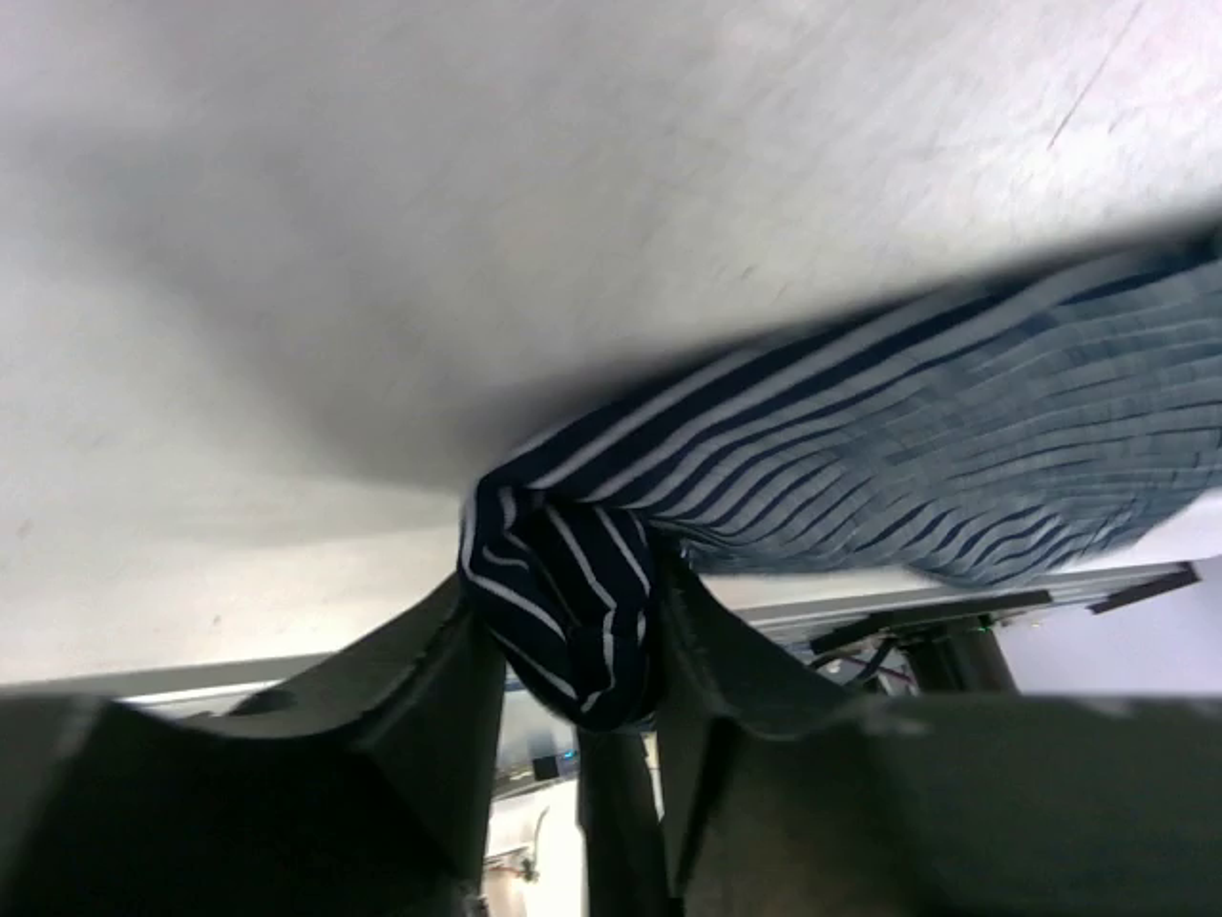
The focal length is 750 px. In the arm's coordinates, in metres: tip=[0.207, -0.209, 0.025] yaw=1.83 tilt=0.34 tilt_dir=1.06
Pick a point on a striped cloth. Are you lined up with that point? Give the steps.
Striped cloth: at (982, 434)
Where the gripper would land: (565, 484)
Error right in the picture: about 0.081 m
Error up in the picture: about 0.013 m
Picture right, in the arm's axes = (cos(yaw), sin(yaw)) = (cos(1.83), sin(1.83)) = (-0.256, 0.967)
Picture up, in the arm's axes = (-sin(yaw), cos(yaw)) = (-0.967, -0.256)
Move = error right * picture right + error up * picture up = 0.081 * (-0.256, 0.967) + 0.013 * (-0.967, -0.256) = (-0.033, 0.075) m
New position = tip + move = (0.207, -0.209) + (-0.033, 0.075) = (0.174, -0.134) m
Distance to move = sqrt((-0.033)^2 + 0.075^2) = 0.082 m
Lined up (within 0.02 m)? 0.082 >= 0.02, so no
